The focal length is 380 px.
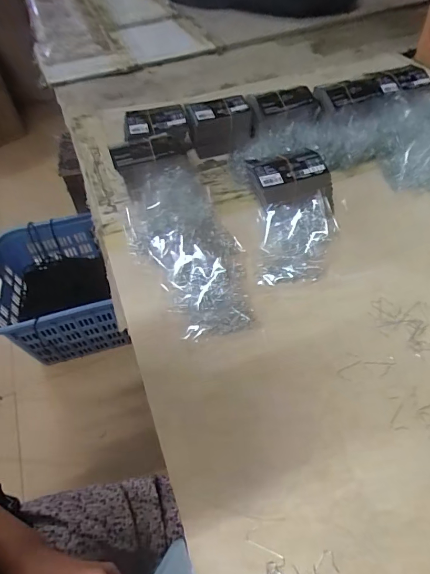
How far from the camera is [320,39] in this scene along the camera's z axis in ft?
3.38

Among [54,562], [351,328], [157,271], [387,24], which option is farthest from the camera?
[387,24]

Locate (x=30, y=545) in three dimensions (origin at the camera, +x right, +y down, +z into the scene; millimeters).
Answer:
(-176, 247, 365)

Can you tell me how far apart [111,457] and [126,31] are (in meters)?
1.22

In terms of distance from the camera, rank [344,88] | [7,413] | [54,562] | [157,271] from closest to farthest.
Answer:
[54,562] < [157,271] < [344,88] < [7,413]

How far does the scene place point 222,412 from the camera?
38.3 cm

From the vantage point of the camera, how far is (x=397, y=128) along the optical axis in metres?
0.61

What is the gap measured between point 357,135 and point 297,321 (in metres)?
0.34

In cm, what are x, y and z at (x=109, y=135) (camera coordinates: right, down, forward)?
(-20.0, -28.7, 72.3)

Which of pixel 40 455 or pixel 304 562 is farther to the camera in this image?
pixel 40 455

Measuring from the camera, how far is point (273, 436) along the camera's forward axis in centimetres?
36.5

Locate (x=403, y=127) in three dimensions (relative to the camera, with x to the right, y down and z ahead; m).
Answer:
(0.301, -0.255, 0.612)

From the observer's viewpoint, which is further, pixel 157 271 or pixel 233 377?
pixel 157 271

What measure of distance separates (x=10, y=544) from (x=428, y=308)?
0.50 metres

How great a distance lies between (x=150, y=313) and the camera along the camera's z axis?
0.47m

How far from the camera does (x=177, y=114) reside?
0.63 m

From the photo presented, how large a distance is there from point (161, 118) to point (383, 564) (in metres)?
0.64

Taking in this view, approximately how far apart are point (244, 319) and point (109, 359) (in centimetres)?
87.9

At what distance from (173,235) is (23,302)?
940mm

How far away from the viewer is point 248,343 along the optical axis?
17.02 inches

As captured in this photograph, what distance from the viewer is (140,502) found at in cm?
51.9

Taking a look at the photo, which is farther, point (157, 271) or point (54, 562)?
point (157, 271)

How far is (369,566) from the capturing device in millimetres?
301
